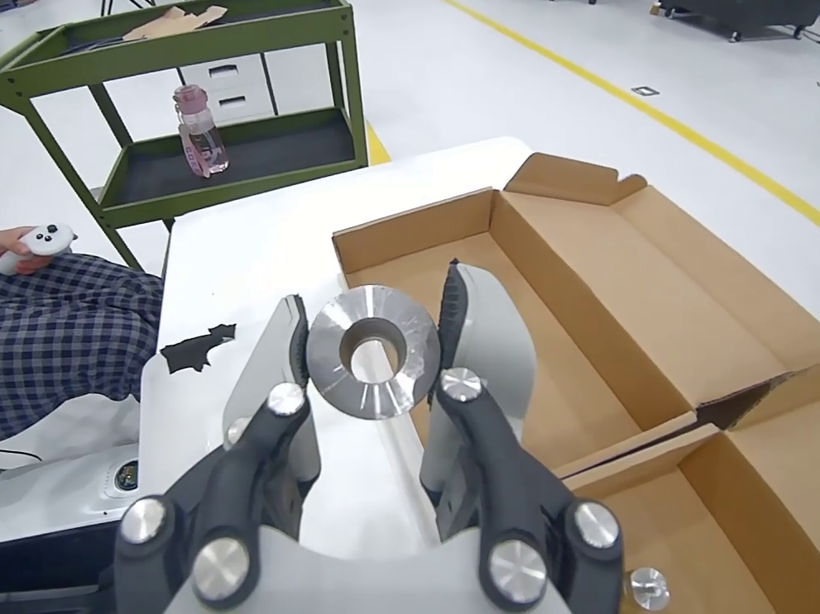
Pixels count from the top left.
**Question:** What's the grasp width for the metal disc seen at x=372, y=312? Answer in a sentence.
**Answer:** I'd say 0.037 meters.

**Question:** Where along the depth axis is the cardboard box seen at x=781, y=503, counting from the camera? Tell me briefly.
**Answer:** 0.231 meters or so.

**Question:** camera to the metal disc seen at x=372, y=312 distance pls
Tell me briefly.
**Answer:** Roughly 0.114 meters from the viewpoint.

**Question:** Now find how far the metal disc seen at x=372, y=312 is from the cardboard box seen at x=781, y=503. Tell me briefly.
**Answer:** Roughly 0.316 meters.

